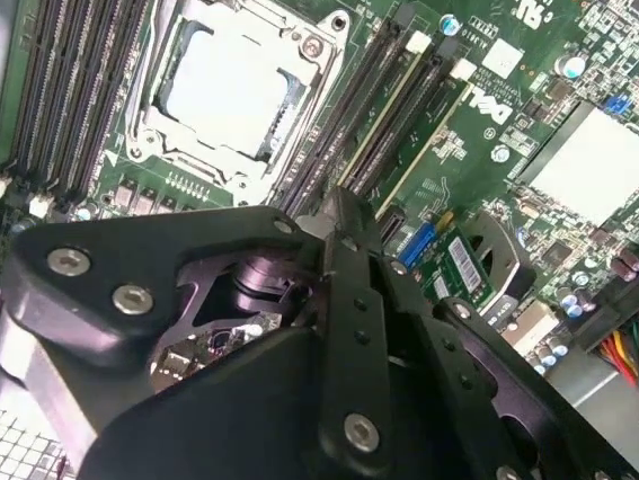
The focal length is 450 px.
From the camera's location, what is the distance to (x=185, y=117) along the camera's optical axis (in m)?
0.194

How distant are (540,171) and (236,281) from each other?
155 mm

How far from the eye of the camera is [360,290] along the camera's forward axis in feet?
0.339

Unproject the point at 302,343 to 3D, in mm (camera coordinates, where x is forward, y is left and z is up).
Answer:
(87, 3, -20)

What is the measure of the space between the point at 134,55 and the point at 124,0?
21 millimetres

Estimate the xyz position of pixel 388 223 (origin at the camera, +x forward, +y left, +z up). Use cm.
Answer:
(21.8, -3.3, 0.8)

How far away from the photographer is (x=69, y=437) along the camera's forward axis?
6.6cm

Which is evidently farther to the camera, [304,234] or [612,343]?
[612,343]

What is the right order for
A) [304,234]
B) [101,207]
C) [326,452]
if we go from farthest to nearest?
[101,207] → [304,234] → [326,452]

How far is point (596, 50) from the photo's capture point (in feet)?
0.598

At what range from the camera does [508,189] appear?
0.215 meters

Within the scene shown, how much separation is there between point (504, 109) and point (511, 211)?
0.169 ft

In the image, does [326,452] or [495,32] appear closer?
[326,452]

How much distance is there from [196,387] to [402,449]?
0.115 feet

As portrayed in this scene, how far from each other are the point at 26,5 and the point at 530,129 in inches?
8.64

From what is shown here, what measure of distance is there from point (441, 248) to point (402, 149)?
0.049 m

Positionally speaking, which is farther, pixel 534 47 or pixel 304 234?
pixel 534 47

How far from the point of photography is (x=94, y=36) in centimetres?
18.3

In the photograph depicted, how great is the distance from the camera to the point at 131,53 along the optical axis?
18.7 cm

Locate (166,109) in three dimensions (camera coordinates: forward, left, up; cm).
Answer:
(19.5, 6.7, 5.7)

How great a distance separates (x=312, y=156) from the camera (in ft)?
0.681

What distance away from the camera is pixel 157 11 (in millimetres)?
176

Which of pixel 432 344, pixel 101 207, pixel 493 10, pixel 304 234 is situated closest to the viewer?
pixel 432 344
